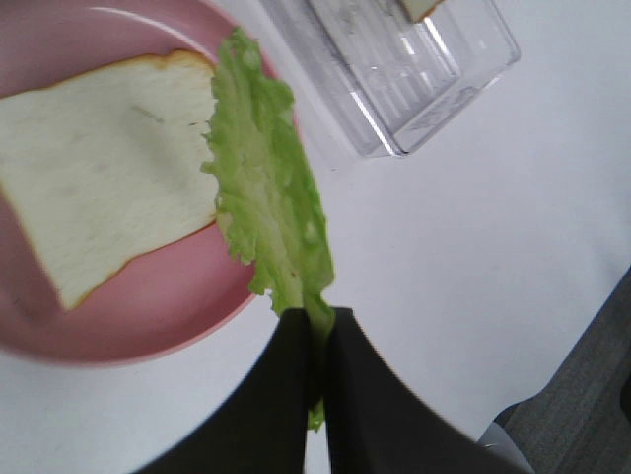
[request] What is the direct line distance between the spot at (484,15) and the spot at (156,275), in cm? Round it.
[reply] 31 centimetres
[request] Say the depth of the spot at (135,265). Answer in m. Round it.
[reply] 0.28 metres
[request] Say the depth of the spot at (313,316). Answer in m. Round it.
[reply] 0.11 metres
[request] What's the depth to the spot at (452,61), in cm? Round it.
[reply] 39 centimetres
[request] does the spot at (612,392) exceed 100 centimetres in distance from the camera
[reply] yes
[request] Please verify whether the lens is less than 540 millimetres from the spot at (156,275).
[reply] yes
